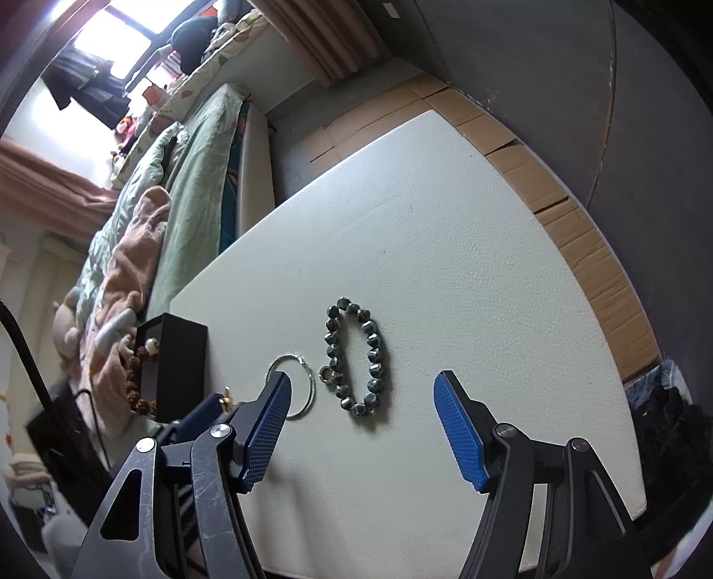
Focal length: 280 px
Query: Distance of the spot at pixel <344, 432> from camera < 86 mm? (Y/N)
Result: N
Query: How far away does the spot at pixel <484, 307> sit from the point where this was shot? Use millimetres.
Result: 148 mm
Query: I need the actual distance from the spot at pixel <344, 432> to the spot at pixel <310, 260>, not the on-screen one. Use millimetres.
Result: 139 mm
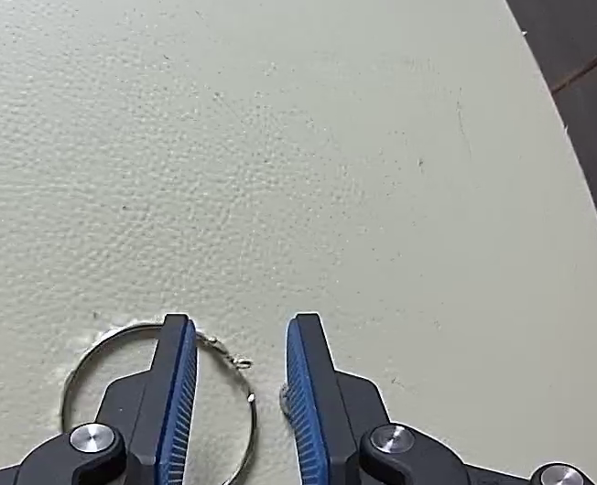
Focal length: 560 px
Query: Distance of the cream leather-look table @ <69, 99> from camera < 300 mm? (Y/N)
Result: Y
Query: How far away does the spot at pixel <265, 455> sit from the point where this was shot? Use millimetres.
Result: 143 mm
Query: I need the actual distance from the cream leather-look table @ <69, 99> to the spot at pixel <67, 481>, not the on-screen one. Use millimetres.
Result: 113 mm
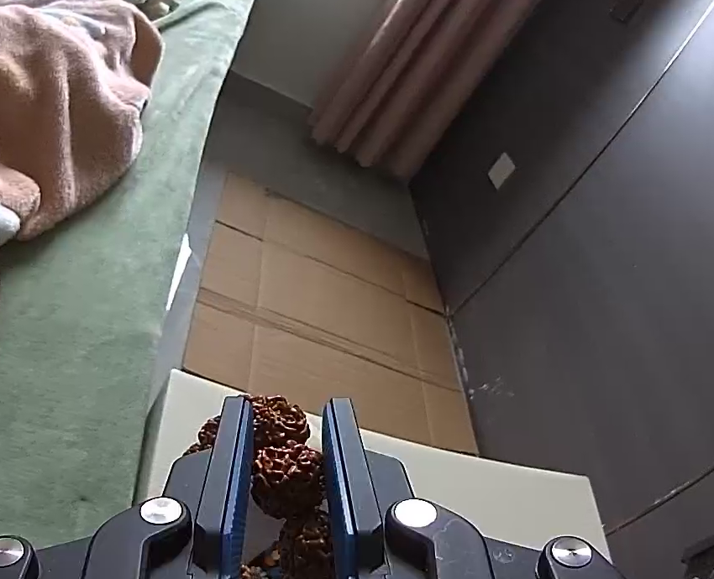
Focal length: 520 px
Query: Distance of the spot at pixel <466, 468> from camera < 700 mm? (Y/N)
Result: Y
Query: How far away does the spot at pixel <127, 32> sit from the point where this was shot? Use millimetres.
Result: 466 mm
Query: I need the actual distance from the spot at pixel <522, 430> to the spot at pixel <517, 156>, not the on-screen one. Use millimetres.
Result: 759 mm
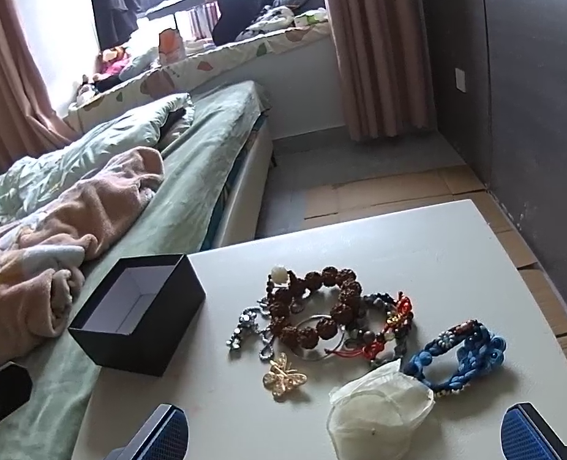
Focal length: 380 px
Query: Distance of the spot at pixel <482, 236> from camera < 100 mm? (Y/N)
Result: N
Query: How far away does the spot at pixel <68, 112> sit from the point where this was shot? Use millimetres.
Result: 1870 mm
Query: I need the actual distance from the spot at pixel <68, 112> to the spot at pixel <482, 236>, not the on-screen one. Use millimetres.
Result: 2226 mm
